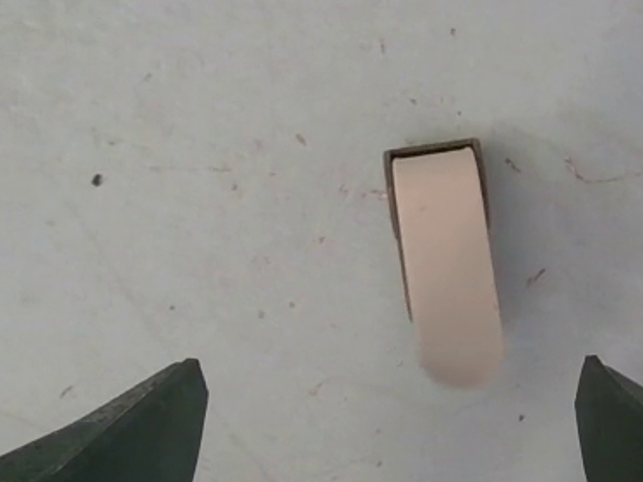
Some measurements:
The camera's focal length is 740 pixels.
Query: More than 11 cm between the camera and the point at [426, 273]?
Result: yes
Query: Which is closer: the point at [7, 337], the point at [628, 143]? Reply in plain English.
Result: That would be the point at [628, 143].
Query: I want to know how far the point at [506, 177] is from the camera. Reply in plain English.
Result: Depth: 21.9 cm.
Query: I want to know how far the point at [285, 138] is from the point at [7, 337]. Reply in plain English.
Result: Roughly 11.8 cm.
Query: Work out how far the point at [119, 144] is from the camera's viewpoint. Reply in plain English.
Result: Roughly 22.8 cm from the viewpoint.
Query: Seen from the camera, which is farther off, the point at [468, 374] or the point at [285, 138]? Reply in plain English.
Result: The point at [285, 138], by depth.
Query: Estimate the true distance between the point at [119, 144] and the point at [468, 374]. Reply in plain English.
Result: The distance is about 12.3 cm.
